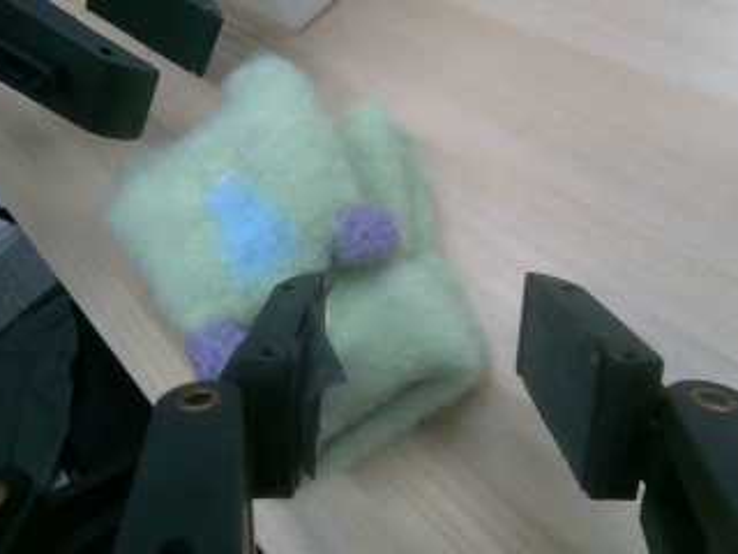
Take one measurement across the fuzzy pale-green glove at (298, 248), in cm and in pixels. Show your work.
Physical size ≈ 10.2 cm
Edges: (217, 111), (405, 429)
Size in the image = √((405 - 217)² + (429 - 111)²) = 369 px
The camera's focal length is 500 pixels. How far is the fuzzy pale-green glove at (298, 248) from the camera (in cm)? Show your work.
Depth = focal length · physical size / size in the image = 500 · 10.2 / 369 = 13.8 cm
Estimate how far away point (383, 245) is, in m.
0.129
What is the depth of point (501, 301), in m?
0.145
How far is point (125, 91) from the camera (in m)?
0.128
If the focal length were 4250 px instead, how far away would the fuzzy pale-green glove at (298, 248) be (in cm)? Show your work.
Depth = focal length · physical size / size in the image = 4250 · 10.2 / 369 = 117.5 cm
